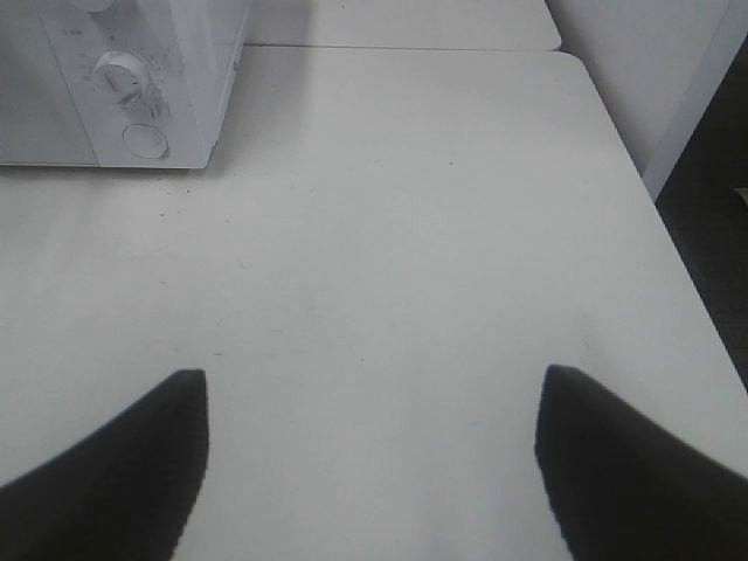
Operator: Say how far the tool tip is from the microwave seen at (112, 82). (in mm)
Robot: About 398 mm.
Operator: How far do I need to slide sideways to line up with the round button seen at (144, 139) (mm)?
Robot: Left by 182 mm.
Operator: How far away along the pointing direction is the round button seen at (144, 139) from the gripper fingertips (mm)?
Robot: About 394 mm.
